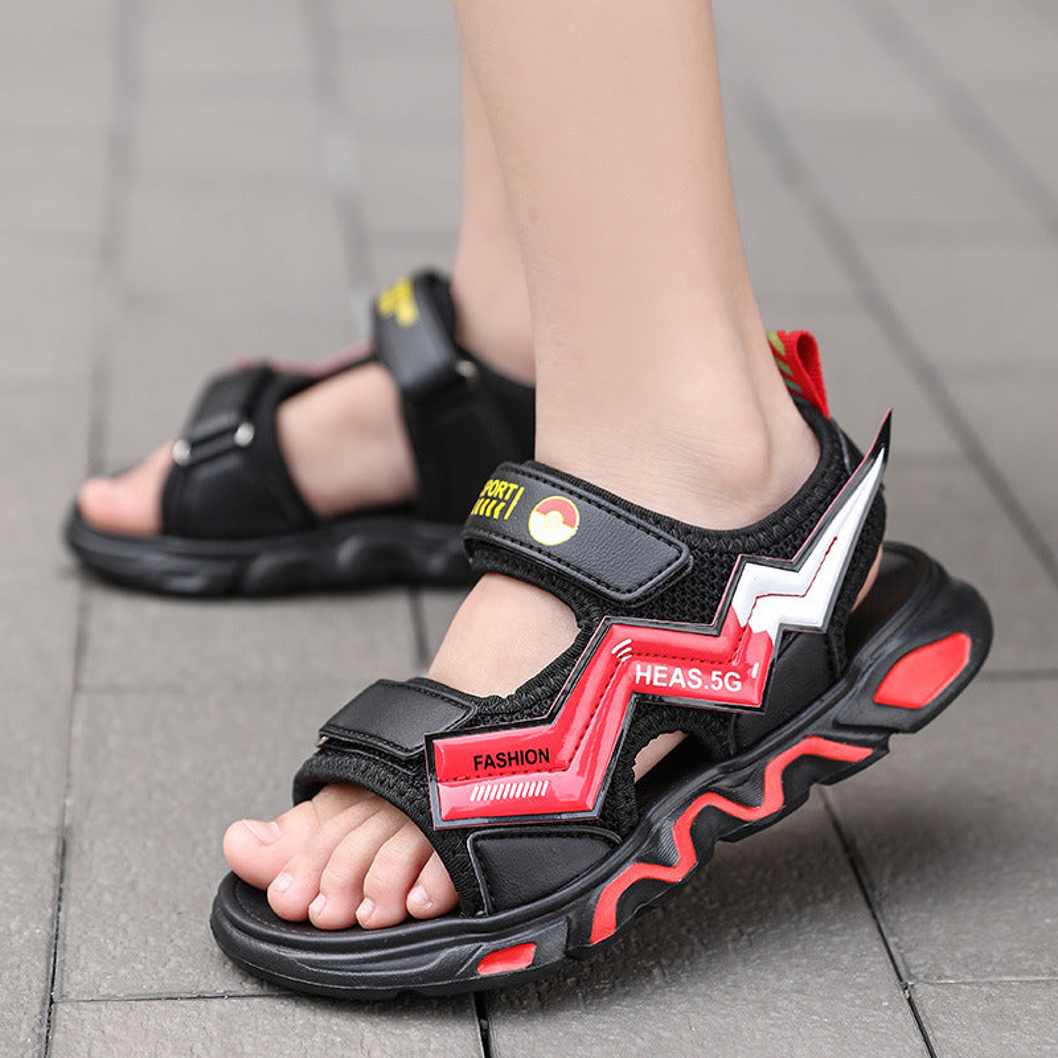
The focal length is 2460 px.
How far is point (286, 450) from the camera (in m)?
0.822
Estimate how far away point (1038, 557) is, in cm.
85.0
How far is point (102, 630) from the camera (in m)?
0.800
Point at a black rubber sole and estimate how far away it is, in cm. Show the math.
Location: (660, 825)
Endpoints: (295, 989), (988, 635)
Size in the image = sqrt((988 - 295)**2 + (989 - 635)**2) = 778 px
Actual size ~ 20.5 cm
Distance from the camera = focal length * actual size / size in the image = 2460 * 20.5 / 778 = 64.8 cm
